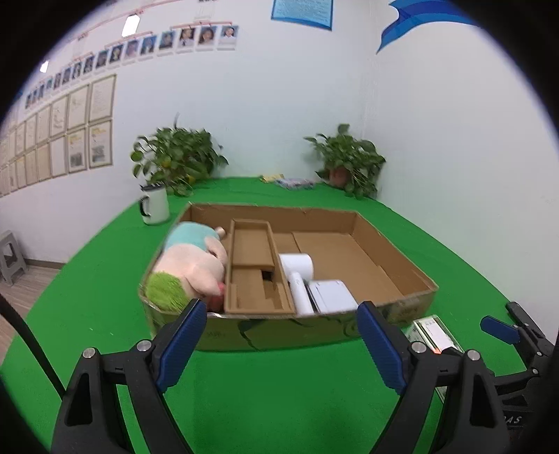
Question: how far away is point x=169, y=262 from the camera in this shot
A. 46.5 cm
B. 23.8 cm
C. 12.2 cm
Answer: B.

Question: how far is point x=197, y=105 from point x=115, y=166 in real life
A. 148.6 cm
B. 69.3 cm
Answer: B.

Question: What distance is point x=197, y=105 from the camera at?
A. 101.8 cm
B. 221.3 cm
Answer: A.

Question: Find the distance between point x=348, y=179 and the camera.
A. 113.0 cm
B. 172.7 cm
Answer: A.

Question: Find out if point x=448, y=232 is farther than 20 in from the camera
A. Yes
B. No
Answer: A.

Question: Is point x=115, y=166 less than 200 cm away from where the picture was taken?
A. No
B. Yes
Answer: B.

